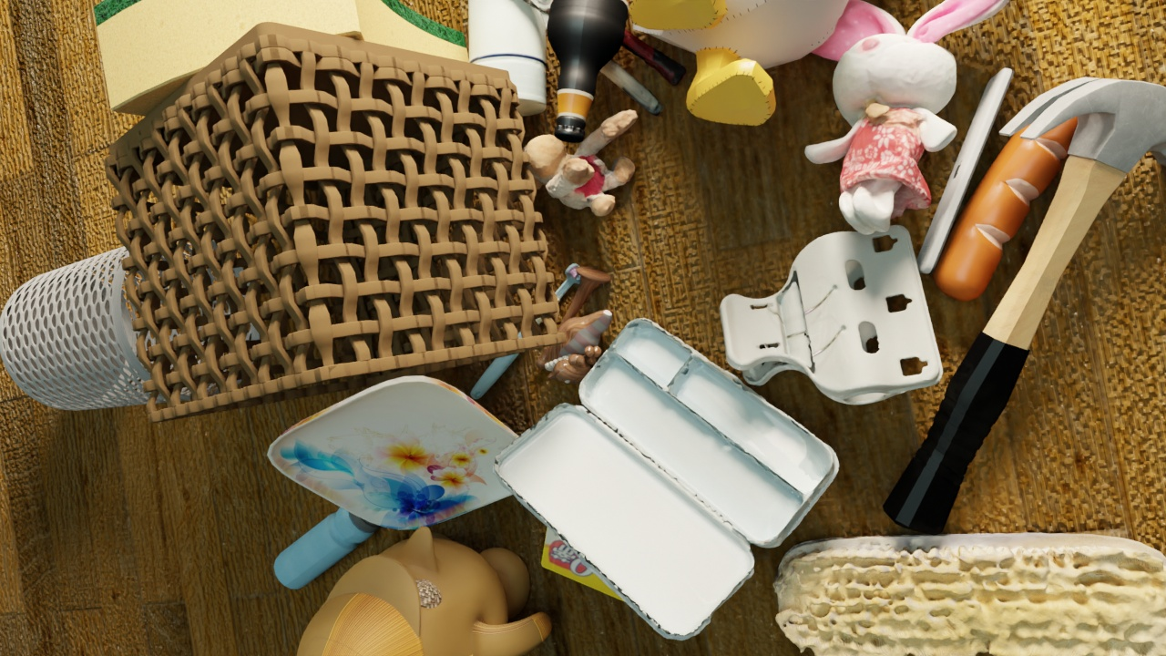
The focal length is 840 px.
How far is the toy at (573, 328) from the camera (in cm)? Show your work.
Endpoints: (603, 271), (559, 381)
Actual span ≈ 9.9 cm
Apparent span = √((603 - 559)² + (381 - 271)²) = 118 px
Depth = focal length × actual span / apparent span = 840 × 9.9 / 118 = 70.5 cm
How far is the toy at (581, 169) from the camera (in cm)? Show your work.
Endpoints: (529, 164), (634, 164)
Actual span ≈ 8.7 cm
Apparent span = 634 - 529 = 105 px
Depth = focal length × actual span / apparent span = 840 × 8.7 / 105 = 69.6 cm
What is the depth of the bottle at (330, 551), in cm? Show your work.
Endpoints: (279, 581), (361, 518)
Actual span ≈ 9.9 cm
Apparent span = √((361 - 279)² + (581 - 518)²) = 103 px
Depth = focal length × actual span / apparent span = 840 × 9.9 / 103 = 80.7 cm
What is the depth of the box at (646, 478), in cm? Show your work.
Endpoints: (591, 367), (781, 544)
Actual span ≈ 19.6 cm
Apparent span = √((781 - 591)² + (544 - 367)²) = 260 px
Depth = focal length × actual span / apparent span = 840 × 19.6 / 260 = 63.3 cm
